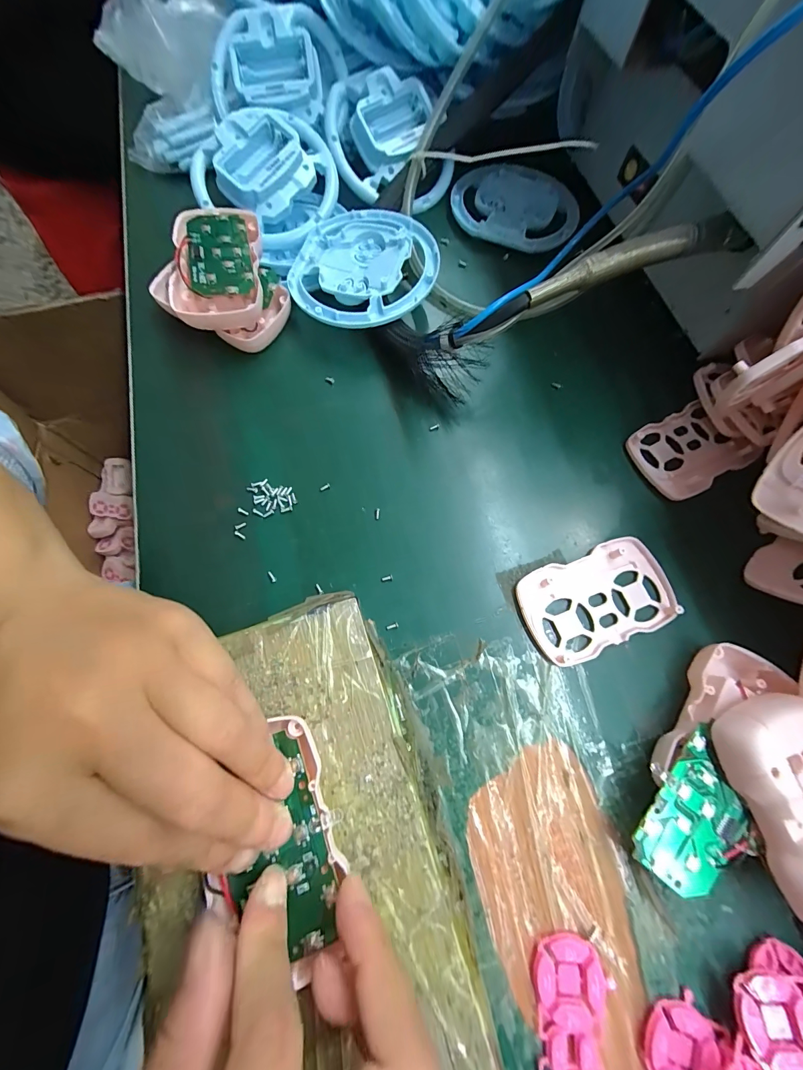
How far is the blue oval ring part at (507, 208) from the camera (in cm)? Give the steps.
Opposite edges: (453, 186), (577, 227)
Physical span ≈ 10.8 cm
Apparent span = sqrt((577 - 453)^2 + (227 - 186)^2) = 131 px
Focal length ≈ 370 px
Distance = focal length * physical span / apparent span = 370 * 10.8 / 131 = 30.5 cm
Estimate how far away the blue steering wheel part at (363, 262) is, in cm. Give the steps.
Opposite edges: (289, 271), (439, 271)
Physical span ≈ 10.8 cm
Apparent span = 439 - 289 = 150 px
Distance = focal length * physical span / apparent span = 370 * 10.8 / 150 = 26.6 cm
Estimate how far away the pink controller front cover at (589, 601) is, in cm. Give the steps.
Opposite edges: (527, 631), (662, 569)
Physical span ≈ 8.7 cm
Apparent span = sqrt((662 - 527)^2 + (631 - 569)^2) = 149 px
Distance = focal length * physical span / apparent span = 370 * 8.7 / 149 = 21.6 cm
